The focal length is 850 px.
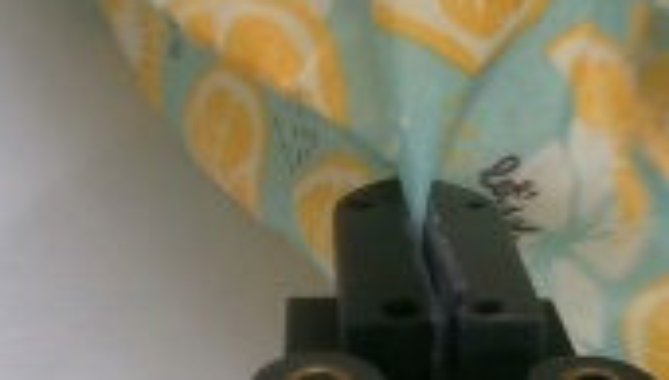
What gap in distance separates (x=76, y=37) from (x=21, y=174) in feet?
0.157

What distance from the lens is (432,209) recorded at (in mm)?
118

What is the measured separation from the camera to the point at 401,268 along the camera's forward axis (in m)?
0.098

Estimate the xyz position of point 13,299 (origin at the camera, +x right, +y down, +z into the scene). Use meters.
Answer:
(-0.072, 0.025, 0.190)

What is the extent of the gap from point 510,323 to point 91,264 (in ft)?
0.455

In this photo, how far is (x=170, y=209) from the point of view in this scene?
217 mm

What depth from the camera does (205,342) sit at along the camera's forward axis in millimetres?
199

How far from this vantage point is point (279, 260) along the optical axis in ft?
0.717

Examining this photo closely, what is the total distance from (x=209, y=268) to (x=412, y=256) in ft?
0.385

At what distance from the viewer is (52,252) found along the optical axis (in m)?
0.200

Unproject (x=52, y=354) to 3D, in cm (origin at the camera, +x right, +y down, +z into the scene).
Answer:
(-6.2, 3.6, 18.6)

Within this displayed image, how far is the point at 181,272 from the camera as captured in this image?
208 mm

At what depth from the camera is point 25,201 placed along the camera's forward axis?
204 millimetres

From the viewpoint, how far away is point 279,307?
21.1cm

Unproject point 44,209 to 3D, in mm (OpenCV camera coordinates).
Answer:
(-69, 5, 205)
